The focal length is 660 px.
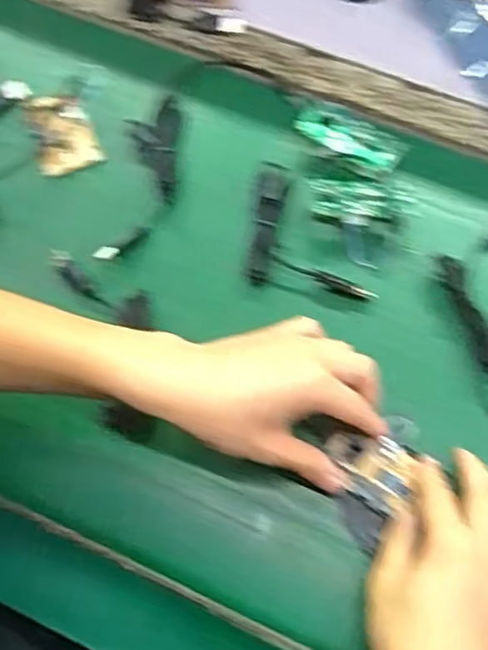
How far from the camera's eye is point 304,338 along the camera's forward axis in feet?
1.417

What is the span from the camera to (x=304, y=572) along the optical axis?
0.428 meters

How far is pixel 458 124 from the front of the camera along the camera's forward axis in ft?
1.835

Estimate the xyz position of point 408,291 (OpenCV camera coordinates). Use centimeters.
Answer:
(12.7, -2.5, 49.7)

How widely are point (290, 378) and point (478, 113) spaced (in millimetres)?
326

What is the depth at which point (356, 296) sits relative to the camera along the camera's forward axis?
0.499 metres

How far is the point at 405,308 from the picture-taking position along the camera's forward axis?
1.617ft

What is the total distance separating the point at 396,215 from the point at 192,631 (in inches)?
13.25

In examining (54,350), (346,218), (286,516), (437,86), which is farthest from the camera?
(437,86)

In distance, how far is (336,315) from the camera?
1.644 ft

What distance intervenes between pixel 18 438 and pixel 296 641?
0.239m

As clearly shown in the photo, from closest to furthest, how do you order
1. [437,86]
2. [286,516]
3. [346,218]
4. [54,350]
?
[54,350] → [286,516] → [346,218] → [437,86]

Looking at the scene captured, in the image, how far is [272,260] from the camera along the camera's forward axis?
1.678ft

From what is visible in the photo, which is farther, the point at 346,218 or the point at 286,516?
the point at 346,218

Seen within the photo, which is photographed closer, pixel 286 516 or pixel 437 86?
pixel 286 516

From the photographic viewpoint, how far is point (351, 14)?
620mm

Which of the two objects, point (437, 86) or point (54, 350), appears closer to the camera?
point (54, 350)

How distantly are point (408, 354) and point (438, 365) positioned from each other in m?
0.023

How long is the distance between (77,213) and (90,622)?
311 millimetres

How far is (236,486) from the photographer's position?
0.455m

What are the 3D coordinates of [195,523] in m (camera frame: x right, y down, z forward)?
(-0.032, 0.135, 0.447)

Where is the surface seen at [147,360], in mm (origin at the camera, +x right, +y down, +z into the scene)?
(-56, 22, 397)

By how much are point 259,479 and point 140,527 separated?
3.40 inches
